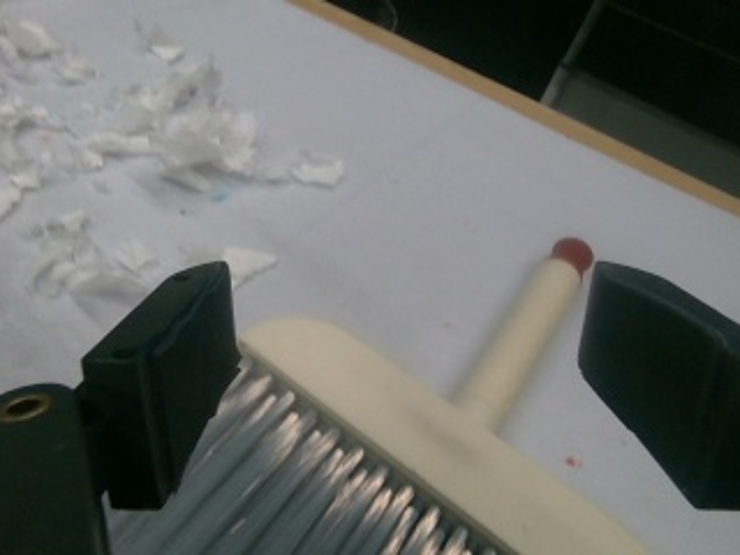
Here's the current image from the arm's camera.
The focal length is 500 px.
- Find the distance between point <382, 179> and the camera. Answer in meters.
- The distance from the camera to point <382, 179> is 0.303 meters.
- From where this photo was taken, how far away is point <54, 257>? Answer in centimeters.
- In camera coordinates, point <54, 257> has a depth of 20.3 centimeters.
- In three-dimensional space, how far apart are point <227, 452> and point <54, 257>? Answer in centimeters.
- Going straight from point <227, 452> to point <54, 257> covers 11.2 centimeters.
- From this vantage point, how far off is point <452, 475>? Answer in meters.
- In camera coordinates, point <452, 475> has a depth of 0.170 meters.
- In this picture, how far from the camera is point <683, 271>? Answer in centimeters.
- Point <683, 271> has a depth from the camera of 31.5 centimeters.
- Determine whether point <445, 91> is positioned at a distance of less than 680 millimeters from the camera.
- Yes
